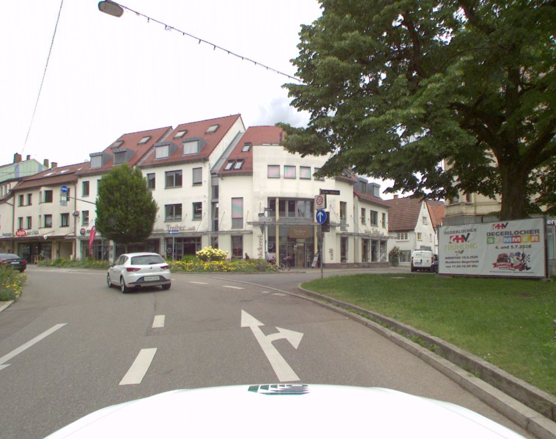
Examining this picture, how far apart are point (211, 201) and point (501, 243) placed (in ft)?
85.5

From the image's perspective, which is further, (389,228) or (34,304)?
(389,228)

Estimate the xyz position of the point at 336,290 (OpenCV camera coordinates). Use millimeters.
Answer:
(1734, 2116, 10893)

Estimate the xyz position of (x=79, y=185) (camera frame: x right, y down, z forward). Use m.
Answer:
(-21.91, -3.66, 40.40)

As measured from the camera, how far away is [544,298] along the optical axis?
310 inches

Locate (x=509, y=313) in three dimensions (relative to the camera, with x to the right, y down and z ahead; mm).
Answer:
(3939, 1604, 6242)

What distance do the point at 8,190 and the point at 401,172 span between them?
49669 millimetres

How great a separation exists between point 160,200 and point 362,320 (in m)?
32.0

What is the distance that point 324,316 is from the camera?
7714 millimetres

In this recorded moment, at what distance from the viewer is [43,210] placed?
1667 inches

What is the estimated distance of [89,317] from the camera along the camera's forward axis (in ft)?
28.1

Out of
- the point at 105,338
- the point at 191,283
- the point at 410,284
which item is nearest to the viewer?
the point at 105,338

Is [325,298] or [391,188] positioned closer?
[325,298]

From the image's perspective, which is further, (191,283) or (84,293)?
(191,283)

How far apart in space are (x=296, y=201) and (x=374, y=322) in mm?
26690

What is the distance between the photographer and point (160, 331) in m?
6.86

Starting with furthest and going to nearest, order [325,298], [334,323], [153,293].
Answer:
[153,293], [325,298], [334,323]

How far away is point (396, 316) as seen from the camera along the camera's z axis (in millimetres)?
6591

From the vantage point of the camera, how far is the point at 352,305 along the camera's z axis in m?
7.95

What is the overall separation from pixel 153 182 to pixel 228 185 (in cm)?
958

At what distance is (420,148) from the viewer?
8086 mm

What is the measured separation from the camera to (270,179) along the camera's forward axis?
107ft

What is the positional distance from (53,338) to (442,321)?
6916 mm
